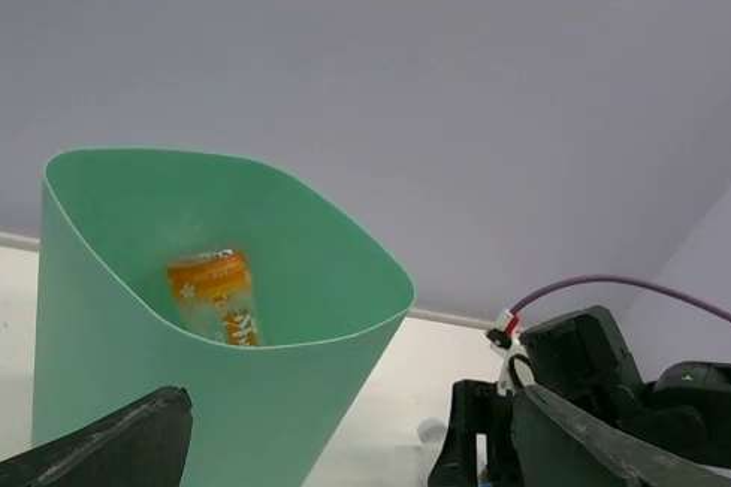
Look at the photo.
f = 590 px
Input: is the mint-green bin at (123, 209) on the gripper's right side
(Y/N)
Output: N.
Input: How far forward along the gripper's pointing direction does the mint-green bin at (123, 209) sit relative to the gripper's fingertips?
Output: That'd be 24.4 cm.
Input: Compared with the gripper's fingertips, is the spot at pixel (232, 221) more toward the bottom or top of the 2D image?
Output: The spot at pixel (232, 221) is closer to the top edge than the gripper's fingertips.
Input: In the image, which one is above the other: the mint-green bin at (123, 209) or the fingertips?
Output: The mint-green bin at (123, 209) appears above the fingertips in the image.
